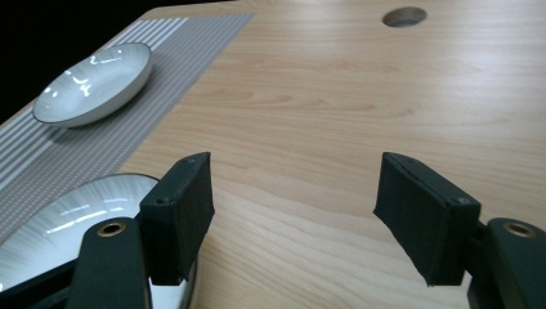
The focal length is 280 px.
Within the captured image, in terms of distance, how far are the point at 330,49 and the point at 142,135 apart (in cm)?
24.6

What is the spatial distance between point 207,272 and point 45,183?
251 mm

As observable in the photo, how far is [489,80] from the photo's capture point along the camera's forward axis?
9.51 inches

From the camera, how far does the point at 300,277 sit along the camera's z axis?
0.595ft

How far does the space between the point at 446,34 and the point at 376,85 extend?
0.10 meters

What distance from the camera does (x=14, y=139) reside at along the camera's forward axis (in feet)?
1.34

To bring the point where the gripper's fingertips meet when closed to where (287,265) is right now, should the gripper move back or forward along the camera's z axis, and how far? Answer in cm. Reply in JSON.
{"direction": "forward", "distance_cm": 7.6}

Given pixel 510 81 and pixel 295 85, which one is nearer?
pixel 510 81

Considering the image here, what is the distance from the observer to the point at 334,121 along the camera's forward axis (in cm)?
26.1

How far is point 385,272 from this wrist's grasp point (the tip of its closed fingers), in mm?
106

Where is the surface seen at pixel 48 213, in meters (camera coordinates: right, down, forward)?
(-0.182, 0.048, 0.225)

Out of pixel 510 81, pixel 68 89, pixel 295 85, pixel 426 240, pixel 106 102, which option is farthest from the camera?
pixel 68 89

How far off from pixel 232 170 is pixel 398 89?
0.17 metres

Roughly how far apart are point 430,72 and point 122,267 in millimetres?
295

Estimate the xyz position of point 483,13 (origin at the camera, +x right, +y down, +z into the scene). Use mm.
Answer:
(229, -153, 302)

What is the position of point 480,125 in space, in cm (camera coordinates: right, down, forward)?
(16.2, -2.2, 21.5)

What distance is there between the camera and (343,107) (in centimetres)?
26.8

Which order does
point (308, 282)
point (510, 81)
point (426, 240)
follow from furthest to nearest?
1. point (510, 81)
2. point (308, 282)
3. point (426, 240)

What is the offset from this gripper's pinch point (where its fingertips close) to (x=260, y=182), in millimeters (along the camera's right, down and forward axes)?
(-19, 17, 126)

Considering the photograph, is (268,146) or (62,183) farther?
(62,183)

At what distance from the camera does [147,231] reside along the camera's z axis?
0.07 metres

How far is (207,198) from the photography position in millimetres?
95

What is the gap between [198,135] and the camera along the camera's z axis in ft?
0.98

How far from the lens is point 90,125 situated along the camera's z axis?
0.38 metres

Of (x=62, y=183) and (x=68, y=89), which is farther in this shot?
(x=68, y=89)

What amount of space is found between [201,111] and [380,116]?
7.72 inches

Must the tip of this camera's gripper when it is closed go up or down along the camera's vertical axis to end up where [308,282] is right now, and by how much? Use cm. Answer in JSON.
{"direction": "down", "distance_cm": 7.6}
